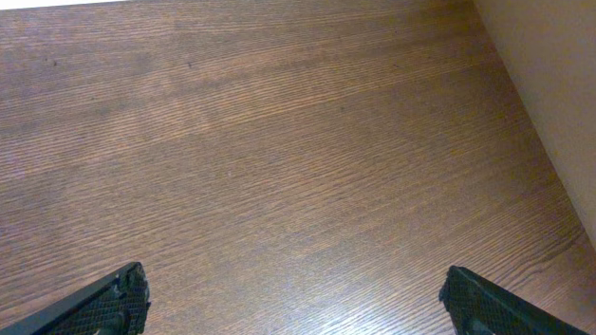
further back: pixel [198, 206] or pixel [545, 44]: Pixel [545, 44]
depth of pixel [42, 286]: 223 millimetres
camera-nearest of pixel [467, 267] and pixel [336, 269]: Pixel [336, 269]
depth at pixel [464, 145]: 388 millimetres
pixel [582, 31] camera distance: 369 millimetres
